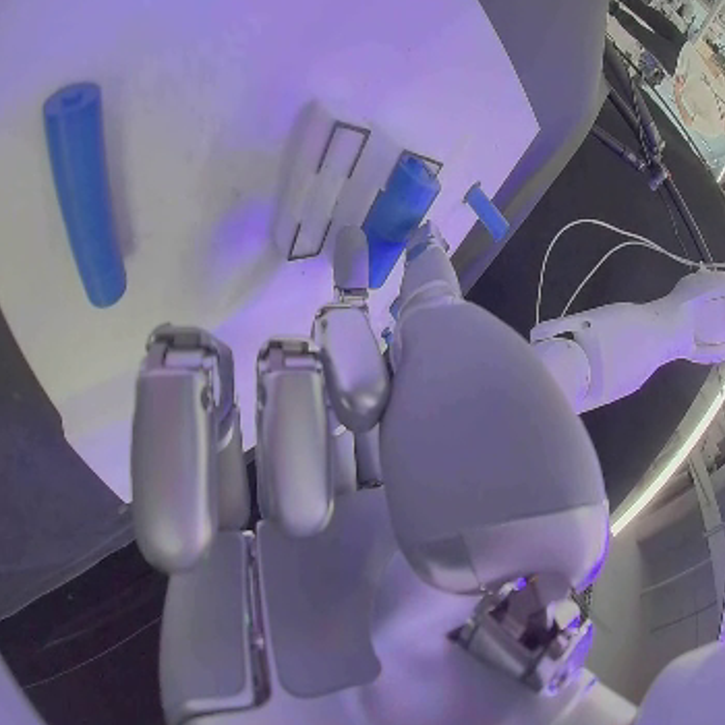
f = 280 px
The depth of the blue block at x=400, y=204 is 12 centimeters.
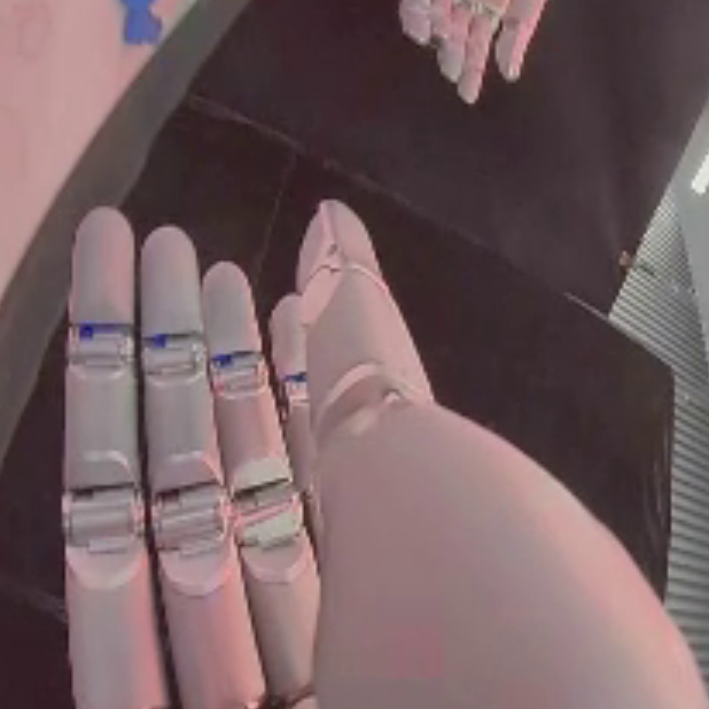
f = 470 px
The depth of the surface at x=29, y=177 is 23 centimeters.
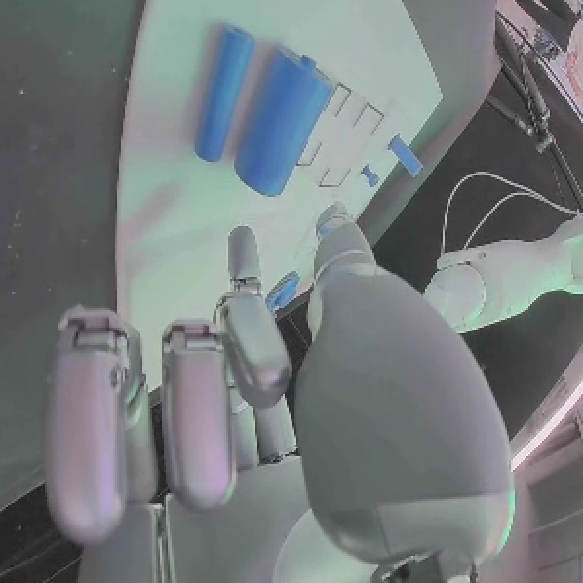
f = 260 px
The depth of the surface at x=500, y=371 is 85 centimeters.
